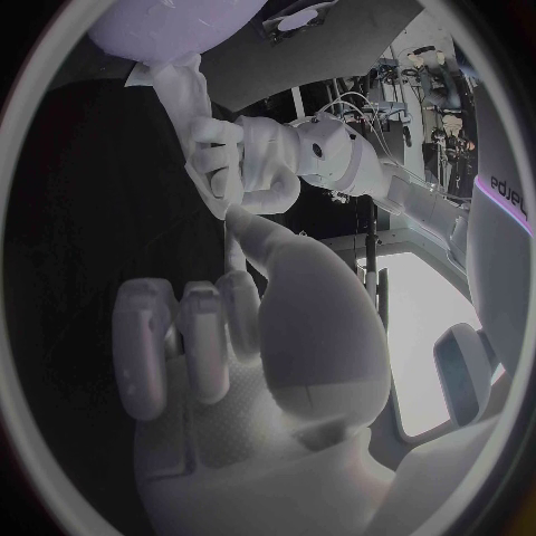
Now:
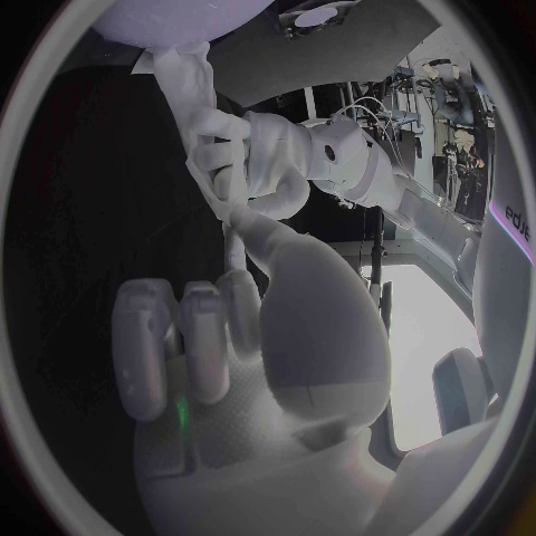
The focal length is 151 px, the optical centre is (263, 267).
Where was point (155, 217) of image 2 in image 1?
[152, 225]
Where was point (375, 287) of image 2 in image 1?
[371, 275]
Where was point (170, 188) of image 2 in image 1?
[165, 196]
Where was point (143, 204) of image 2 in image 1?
[139, 214]
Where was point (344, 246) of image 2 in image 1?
[338, 240]
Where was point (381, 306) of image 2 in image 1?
[378, 293]
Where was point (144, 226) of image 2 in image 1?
[141, 235]
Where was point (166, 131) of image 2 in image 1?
[159, 141]
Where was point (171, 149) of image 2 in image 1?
[164, 158]
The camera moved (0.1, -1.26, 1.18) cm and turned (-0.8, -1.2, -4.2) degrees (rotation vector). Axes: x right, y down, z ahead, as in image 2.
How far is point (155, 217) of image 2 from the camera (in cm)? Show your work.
In image 1: (152, 225)
Lens distortion: too large to triangulate
Depth by eye ≈ 48.0 cm
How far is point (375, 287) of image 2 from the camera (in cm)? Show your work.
In image 1: (371, 275)
Lens distortion: too large to triangulate
Depth by eye ≈ 49.8 cm
